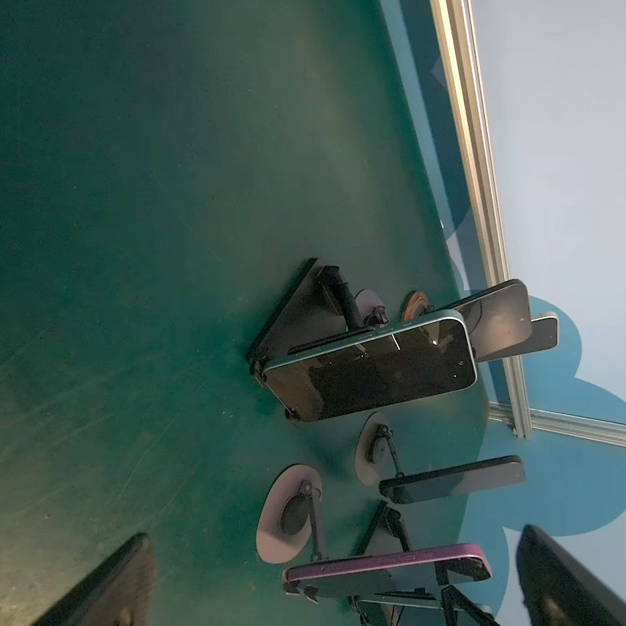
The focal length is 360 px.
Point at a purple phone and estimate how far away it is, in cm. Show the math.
Position in the image: (451, 564)
Opposite edges: (284, 586), (487, 561)
Size in pixels = √((487 − 284)² + (586 − 561)²) = 205 px
True size ≈ 15.2 cm
Distance = focal length × true size / size in pixels = 360 × 15.2 / 205 = 26.7 cm
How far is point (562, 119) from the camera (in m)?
0.41
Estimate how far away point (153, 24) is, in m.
0.20
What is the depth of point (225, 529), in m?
0.27
